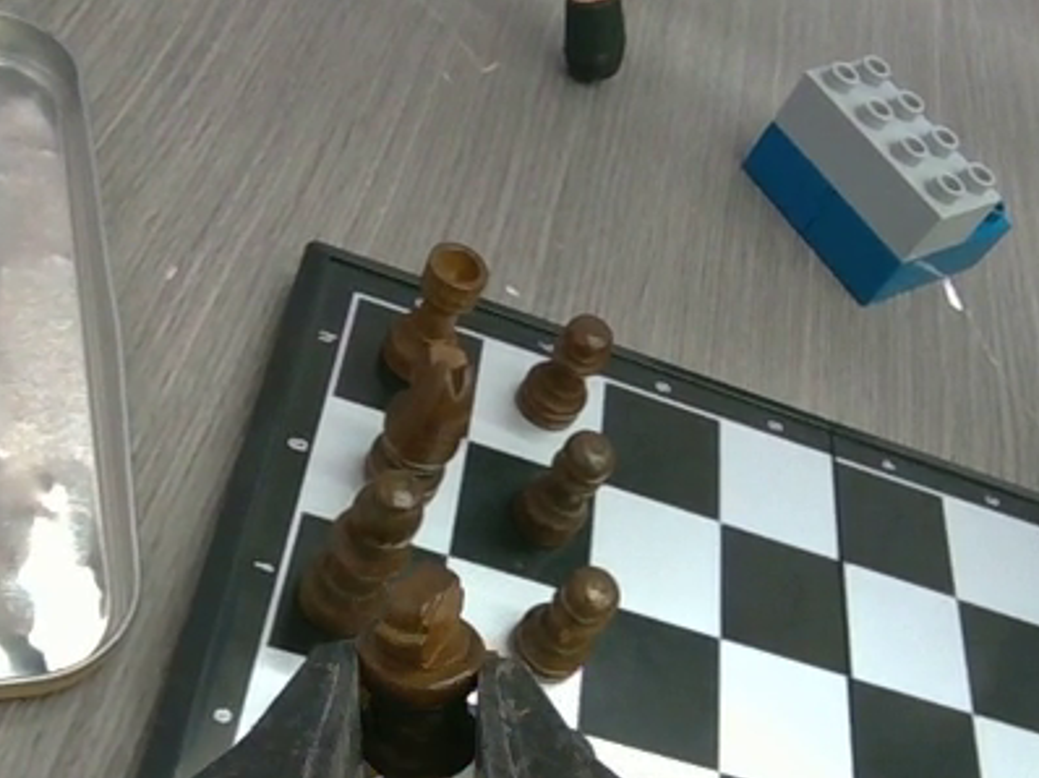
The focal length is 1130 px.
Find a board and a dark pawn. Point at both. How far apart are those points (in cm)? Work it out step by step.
Board: at (920, 664), depth ≈ 26.0 cm
Dark pawn: at (552, 392), depth ≈ 25.8 cm
Gap in the image plane ≈ 10.6 cm
Depth gap = 26.0 - 25.8 = 0.2 cm
Distance = sqrt(gap in the image plane^2 + depth gap^2) = sqrt(10.6^2 + 0.2^2) = 10.6 cm
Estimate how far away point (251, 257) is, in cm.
28.4
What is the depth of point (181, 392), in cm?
25.6
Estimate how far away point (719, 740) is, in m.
0.232
